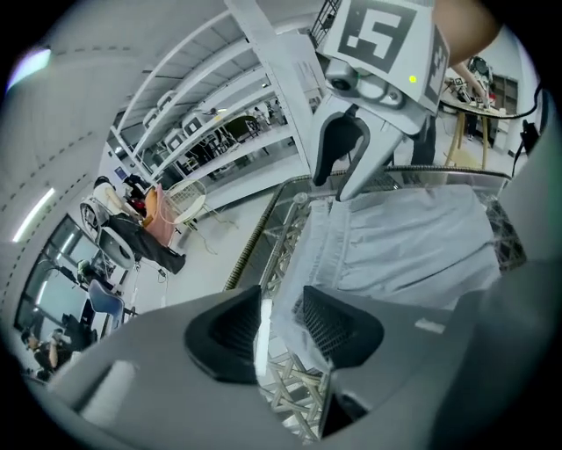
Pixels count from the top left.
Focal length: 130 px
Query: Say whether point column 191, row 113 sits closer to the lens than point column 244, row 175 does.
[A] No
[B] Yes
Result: [B] Yes
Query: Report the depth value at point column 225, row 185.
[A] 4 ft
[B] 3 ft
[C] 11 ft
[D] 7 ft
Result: [D] 7 ft
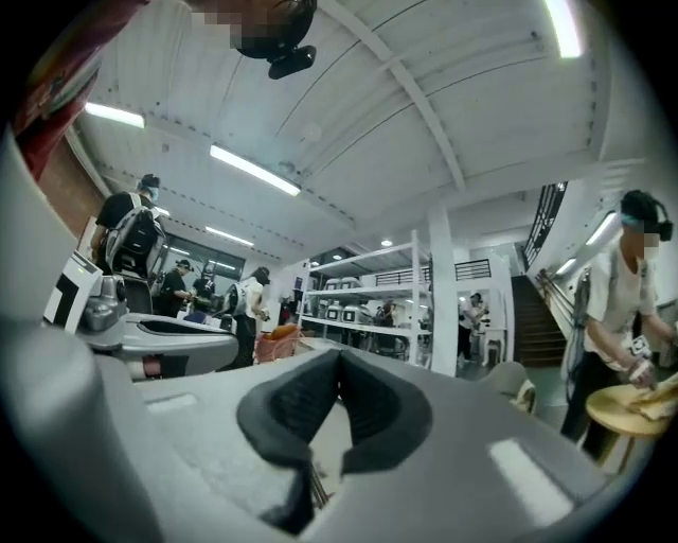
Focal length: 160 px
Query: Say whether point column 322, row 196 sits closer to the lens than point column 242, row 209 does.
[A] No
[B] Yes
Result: [B] Yes
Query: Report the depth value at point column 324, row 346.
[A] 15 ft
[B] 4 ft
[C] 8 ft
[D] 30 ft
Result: [C] 8 ft
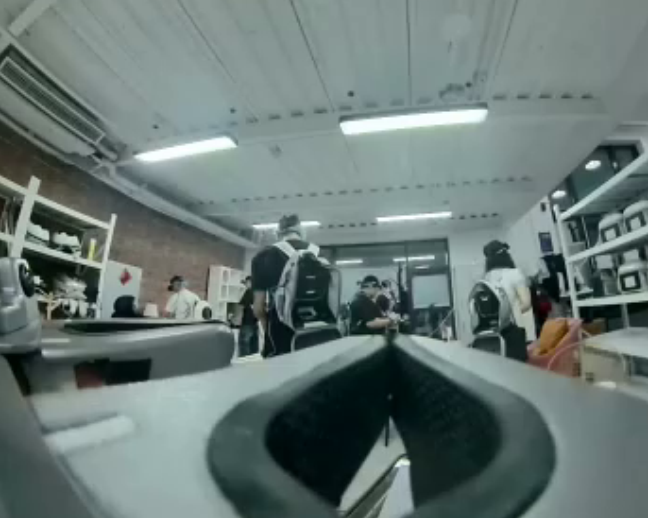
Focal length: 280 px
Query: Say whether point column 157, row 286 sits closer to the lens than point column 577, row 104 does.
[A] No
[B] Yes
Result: [A] No
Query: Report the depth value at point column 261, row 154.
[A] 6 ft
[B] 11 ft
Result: [B] 11 ft
